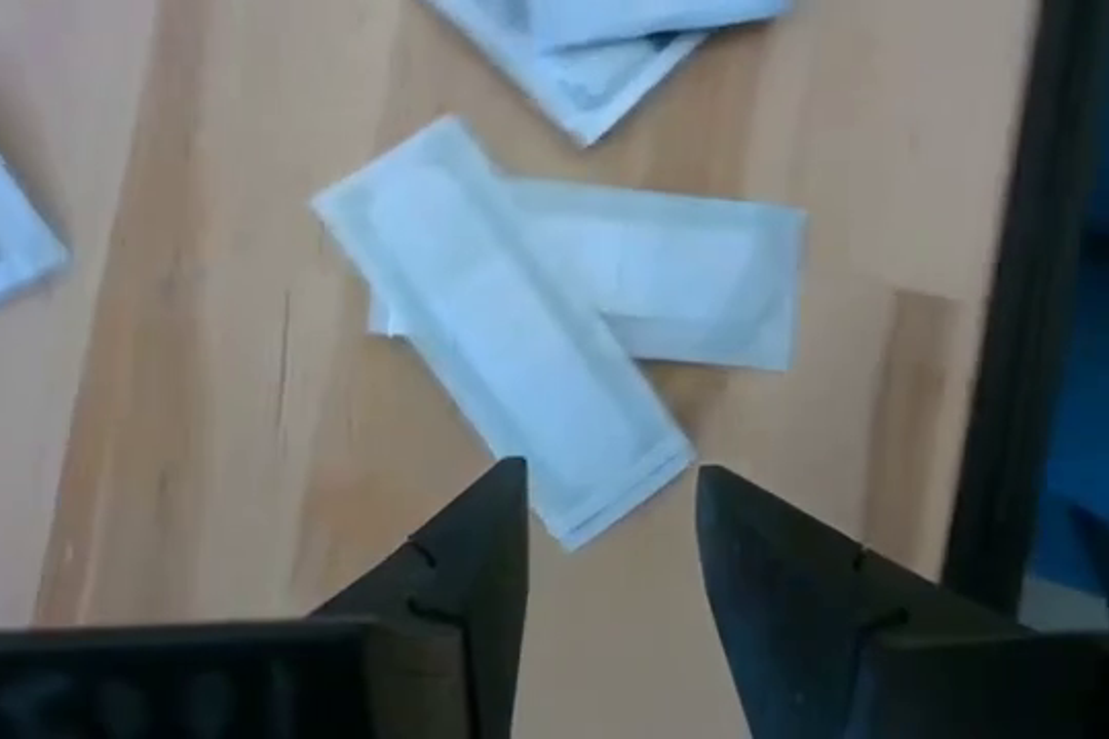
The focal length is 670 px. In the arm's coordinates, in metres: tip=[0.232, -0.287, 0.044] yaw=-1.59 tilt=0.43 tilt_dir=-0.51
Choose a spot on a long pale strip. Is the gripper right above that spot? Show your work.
Long pale strip: at (551, 393)
Where the gripper would land: (580, 471)
Offset right in the image ≈ -0.006 m
Offset up in the image ≈ 0.017 m
Image right, in the arm's axes = (cos(yaw), sin(yaw)) = (cos(-1.59), sin(-1.59)) = (-0.019, -1.000)
Image up, in the arm's axes = (-sin(yaw), cos(yaw)) = (1.000, -0.019)
Move = offset right × image right + offset up × image up = -0.006 × (-0.019, -1.000) + 0.017 × (1.000, -0.019) = (0.017, 0.006) m
New position = tip + move = (0.232, -0.287) + (0.017, 0.006) = (0.249, -0.281) m
Distance to move = √(0.017² + 0.006²) = 0.018 m
Lined up (within 0.02 m)? 0.018 < 0.02, so yes
